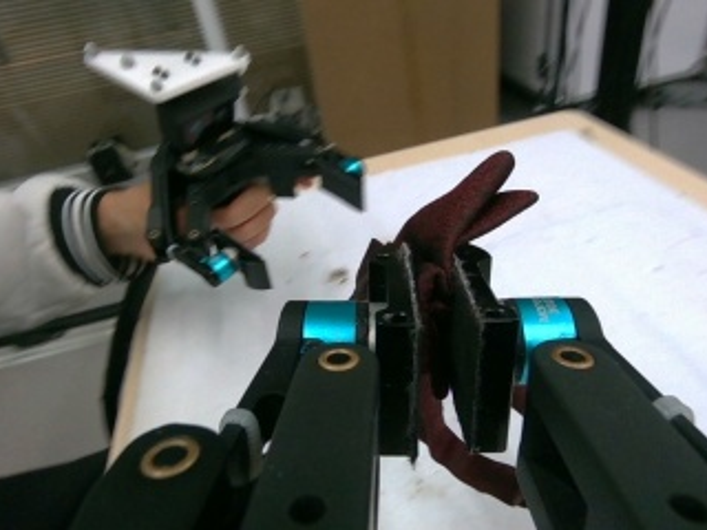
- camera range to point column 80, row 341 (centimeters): 150.7
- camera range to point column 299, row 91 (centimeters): 238.9
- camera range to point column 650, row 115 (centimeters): 204.9
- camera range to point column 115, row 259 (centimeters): 38.1
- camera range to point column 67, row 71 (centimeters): 206.6
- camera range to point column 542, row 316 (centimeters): 8.3
